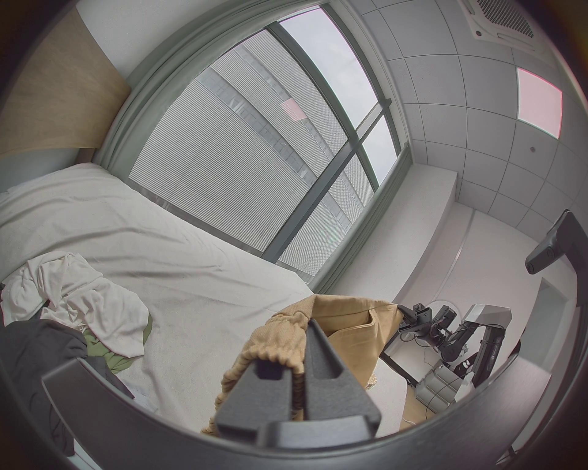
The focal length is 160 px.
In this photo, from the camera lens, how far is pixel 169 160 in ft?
2.698

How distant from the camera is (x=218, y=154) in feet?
3.278

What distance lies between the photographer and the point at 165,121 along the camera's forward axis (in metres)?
0.702

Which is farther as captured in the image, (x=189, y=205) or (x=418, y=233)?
(x=418, y=233)

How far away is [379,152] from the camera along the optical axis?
6.069 ft

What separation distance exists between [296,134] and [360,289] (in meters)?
1.923

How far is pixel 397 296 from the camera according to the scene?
1644 mm

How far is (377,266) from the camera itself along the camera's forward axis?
190.1 cm

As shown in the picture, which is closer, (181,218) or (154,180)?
(154,180)

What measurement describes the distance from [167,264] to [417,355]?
115.54 inches

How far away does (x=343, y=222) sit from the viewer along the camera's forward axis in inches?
74.55

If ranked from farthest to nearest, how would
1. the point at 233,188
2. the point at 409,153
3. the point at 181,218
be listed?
the point at 409,153 > the point at 233,188 > the point at 181,218

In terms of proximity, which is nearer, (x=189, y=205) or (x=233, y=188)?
(x=189, y=205)

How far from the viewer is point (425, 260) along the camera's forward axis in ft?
6.679

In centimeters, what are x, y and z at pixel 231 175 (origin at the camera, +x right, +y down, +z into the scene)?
(-46.7, -45.5, 111.4)

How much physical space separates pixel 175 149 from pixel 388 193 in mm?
2445

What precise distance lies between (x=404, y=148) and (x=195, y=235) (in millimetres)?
2891

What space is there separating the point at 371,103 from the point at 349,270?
7.362ft

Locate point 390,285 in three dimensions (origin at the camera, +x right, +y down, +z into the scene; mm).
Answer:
(1194, 620, 1708)

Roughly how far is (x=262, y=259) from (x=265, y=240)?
0.769 ft

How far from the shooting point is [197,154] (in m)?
0.922

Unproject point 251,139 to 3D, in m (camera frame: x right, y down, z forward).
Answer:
(-0.320, -0.735, 1.083)

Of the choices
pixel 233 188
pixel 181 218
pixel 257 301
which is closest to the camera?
pixel 257 301
